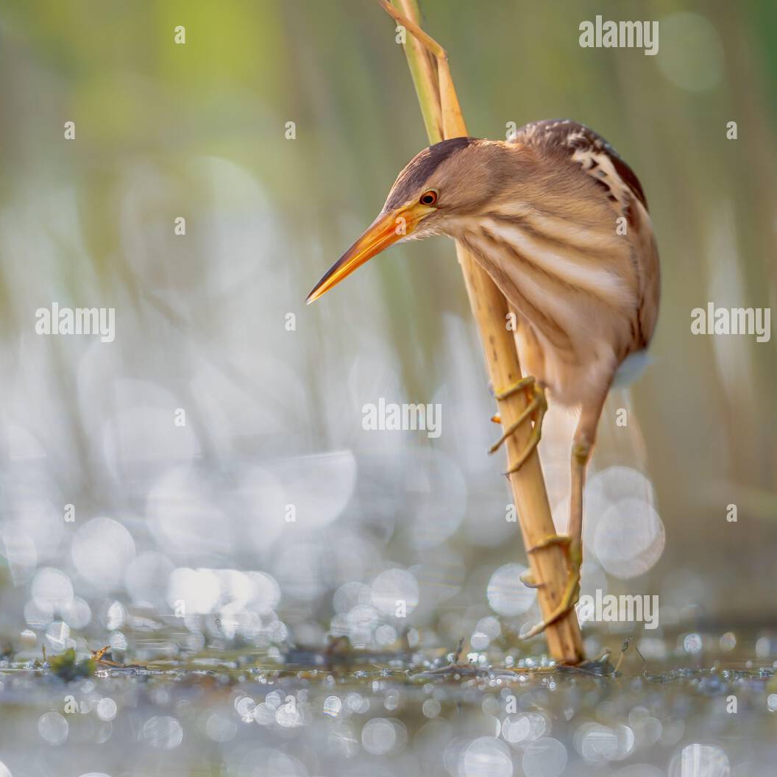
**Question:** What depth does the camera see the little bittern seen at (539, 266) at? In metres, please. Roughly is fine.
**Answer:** 0.45 m.

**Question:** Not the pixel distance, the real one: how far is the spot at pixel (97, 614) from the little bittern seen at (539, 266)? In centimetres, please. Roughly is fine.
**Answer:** 21 cm.

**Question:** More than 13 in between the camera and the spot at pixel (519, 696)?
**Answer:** Yes.

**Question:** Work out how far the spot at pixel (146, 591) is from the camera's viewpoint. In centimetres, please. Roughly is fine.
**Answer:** 53 cm.

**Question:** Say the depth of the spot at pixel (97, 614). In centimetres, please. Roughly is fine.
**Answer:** 52 cm.

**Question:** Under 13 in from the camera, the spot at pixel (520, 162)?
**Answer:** No.

